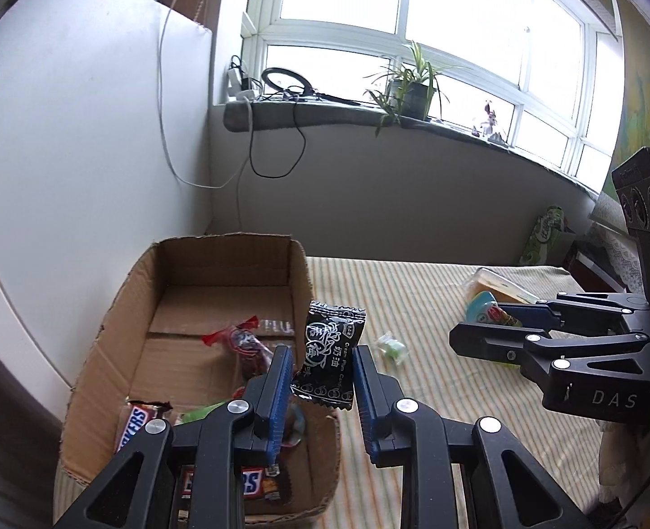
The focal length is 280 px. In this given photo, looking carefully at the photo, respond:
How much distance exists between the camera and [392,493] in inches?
5.61

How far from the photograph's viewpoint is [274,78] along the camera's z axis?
1.10 m

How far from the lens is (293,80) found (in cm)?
106.4

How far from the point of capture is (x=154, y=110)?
0.31 metres

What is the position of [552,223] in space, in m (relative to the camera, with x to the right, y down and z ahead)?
(0.830, -0.164, 0.751)

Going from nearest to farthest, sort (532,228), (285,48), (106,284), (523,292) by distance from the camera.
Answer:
(106,284)
(523,292)
(532,228)
(285,48)

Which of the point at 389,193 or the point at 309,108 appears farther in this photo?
the point at 389,193

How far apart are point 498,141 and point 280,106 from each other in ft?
2.29

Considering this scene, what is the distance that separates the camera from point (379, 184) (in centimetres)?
72.1

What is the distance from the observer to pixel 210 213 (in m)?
0.69

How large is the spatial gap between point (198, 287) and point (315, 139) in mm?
500

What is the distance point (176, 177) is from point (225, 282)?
28.5 cm

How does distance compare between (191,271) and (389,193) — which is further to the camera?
(389,193)

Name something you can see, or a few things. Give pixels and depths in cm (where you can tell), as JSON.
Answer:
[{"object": "open cardboard box", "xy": [102, 343], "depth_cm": 15.8}, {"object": "red-wrapped snack", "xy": [242, 343], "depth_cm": 20.2}, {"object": "small green candy", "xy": [391, 348], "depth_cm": 25.3}, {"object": "white cabinet", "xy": [80, 163]}, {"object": "plant", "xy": [413, 91], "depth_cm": 60.6}, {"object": "black plum candy packet", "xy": [328, 357], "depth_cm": 11.7}]

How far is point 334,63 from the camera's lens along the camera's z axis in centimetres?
114.8

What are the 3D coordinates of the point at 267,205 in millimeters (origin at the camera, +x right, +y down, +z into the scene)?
(-153, -157, 718)

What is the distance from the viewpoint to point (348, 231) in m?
0.79

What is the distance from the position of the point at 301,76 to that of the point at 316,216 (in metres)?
0.73
